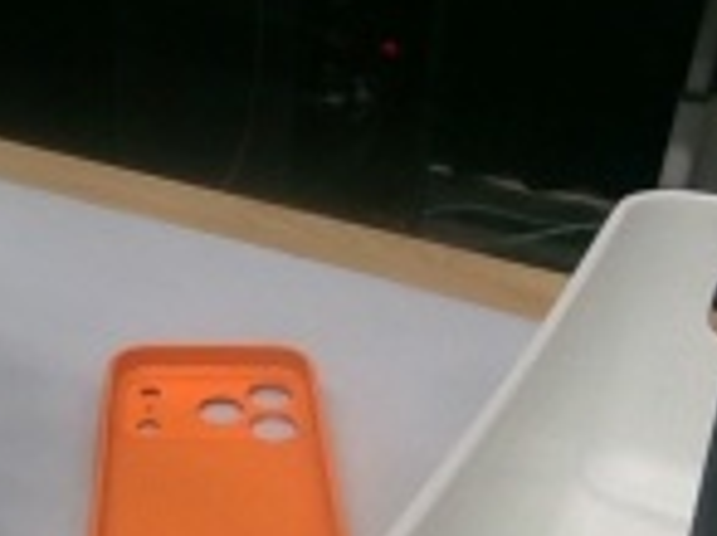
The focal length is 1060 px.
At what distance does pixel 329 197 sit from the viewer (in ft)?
6.32

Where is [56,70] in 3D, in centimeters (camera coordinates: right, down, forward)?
(-47.3, -31.1, 163.1)

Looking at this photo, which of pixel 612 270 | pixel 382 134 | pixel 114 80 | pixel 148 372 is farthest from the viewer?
pixel 382 134

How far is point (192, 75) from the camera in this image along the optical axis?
1638 mm

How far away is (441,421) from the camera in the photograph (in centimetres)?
38.5

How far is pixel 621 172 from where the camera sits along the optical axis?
2.33m

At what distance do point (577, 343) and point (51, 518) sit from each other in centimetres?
16.1

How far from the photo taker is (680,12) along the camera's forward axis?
2.16 metres

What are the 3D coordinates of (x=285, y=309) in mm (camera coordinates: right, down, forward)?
(-32, 18, 454)

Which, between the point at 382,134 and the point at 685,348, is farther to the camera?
the point at 382,134

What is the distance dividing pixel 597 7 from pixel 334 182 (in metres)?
0.66

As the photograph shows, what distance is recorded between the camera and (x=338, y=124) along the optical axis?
1931mm

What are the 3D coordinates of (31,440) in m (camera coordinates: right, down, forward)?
(-0.112, 0.059, 0.348)

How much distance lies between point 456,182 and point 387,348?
201.8cm

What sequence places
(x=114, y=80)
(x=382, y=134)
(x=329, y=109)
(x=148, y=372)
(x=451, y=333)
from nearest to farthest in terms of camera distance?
(x=148, y=372) < (x=451, y=333) < (x=114, y=80) < (x=329, y=109) < (x=382, y=134)

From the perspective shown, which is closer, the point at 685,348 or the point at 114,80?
the point at 685,348

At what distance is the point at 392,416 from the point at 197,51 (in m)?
1.32

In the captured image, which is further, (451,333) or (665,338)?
(451,333)

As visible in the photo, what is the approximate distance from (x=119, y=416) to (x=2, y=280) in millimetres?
130

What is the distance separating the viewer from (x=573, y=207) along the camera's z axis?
2.36 m

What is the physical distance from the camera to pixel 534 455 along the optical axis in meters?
0.27

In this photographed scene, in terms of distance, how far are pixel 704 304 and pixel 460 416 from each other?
91 mm

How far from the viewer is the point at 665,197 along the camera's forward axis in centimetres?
33.1
